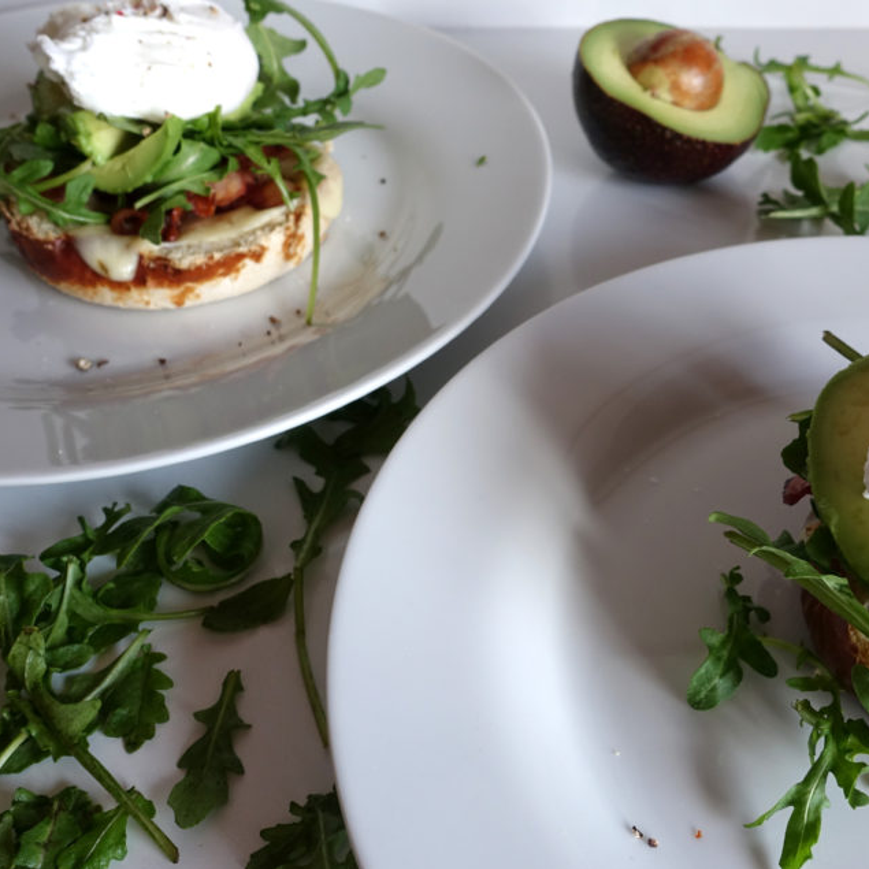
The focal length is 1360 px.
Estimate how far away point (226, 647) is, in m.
0.33
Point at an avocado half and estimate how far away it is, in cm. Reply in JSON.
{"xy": [658, 119], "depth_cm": 45.0}
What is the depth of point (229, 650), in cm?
33.1
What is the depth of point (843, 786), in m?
0.30
